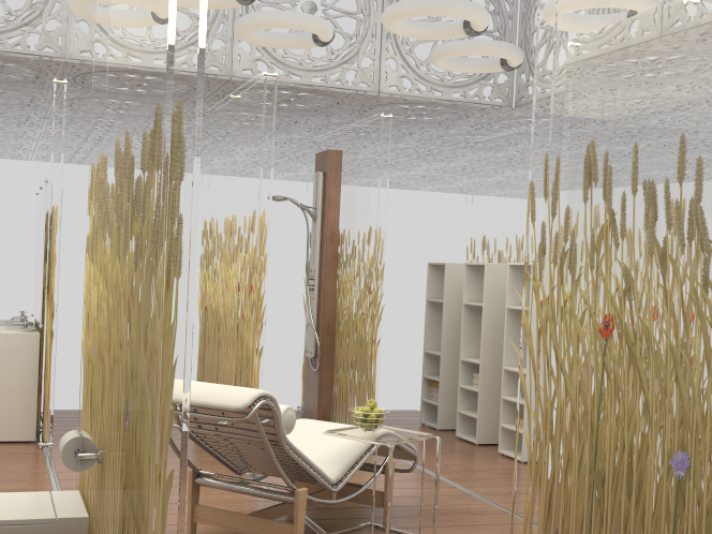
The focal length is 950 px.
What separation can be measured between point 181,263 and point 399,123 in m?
7.14

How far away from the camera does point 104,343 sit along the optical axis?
3061 mm

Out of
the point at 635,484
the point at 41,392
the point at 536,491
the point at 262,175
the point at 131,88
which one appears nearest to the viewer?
the point at 635,484

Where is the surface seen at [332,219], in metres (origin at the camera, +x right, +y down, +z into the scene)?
(-0.20, -0.41, 8.25)

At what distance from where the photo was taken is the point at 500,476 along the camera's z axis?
652 centimetres

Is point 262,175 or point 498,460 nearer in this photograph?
point 262,175

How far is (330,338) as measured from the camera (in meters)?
8.25

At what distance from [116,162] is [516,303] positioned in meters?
4.89

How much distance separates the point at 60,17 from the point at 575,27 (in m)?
5.02

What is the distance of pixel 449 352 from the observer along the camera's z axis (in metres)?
8.37

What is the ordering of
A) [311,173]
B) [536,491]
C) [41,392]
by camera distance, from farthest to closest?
[311,173]
[41,392]
[536,491]

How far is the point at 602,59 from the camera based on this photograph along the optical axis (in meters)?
2.74

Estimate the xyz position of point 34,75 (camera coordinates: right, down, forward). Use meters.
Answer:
(-2.55, -1.52, 7.44)

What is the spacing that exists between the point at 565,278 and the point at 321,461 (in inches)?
90.4

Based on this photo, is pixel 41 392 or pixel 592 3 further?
pixel 41 392

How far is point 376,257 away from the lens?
24.6ft

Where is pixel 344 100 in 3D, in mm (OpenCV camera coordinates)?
(-99, -1399, 8051)

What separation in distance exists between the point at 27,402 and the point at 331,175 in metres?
3.19

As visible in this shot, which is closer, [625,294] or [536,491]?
[625,294]

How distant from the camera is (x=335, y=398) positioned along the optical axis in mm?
8186

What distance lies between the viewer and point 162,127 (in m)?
2.16

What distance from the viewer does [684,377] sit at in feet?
7.73

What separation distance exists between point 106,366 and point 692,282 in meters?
1.74
